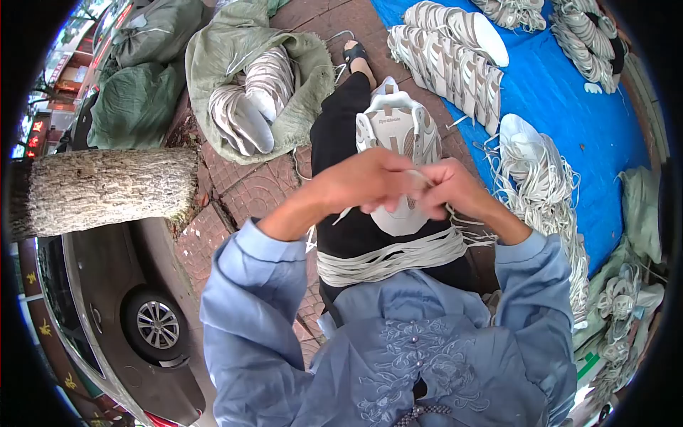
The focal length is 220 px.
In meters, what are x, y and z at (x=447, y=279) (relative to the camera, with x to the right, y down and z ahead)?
(0.381, 0.243, 0.703)

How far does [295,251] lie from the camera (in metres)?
0.246

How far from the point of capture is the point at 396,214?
0.312m

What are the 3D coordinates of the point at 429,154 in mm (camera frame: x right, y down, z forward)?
(145, -96, 337)

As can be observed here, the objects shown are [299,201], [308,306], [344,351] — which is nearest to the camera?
[299,201]

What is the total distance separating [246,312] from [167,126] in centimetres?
130.6

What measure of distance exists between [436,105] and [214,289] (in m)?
0.787

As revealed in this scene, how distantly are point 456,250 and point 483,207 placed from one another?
0.489 ft

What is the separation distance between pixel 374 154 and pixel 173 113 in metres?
1.352

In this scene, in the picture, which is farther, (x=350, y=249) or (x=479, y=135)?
(x=479, y=135)

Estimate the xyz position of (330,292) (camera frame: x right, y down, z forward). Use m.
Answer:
(-0.023, 0.157, 0.409)

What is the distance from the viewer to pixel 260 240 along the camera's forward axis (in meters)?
0.210

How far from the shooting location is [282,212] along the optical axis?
0.204 meters

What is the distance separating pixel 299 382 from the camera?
192 millimetres

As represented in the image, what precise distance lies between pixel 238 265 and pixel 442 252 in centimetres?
30.3

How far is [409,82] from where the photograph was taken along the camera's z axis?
63.8cm

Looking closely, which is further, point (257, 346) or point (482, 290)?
point (482, 290)

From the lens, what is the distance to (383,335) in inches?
10.48

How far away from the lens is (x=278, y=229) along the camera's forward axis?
210 mm

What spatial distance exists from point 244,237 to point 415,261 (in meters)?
0.271

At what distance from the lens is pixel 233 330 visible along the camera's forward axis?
200mm

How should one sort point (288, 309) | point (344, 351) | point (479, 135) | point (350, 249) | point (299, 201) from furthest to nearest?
point (479, 135)
point (350, 249)
point (288, 309)
point (344, 351)
point (299, 201)
